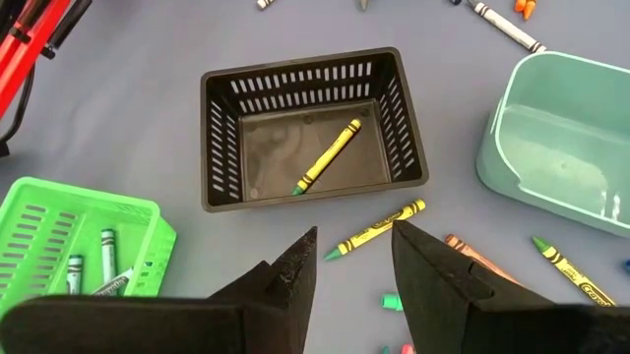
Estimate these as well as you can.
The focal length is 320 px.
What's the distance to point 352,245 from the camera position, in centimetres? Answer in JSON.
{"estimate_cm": 25}
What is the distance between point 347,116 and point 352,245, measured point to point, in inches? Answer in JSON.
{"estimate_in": 5}
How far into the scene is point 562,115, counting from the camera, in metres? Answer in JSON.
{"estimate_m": 0.27}
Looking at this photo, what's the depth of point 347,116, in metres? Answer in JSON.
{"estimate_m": 0.29}
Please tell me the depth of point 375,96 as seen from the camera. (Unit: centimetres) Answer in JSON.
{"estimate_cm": 29}
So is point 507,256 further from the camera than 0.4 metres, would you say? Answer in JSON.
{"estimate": false}
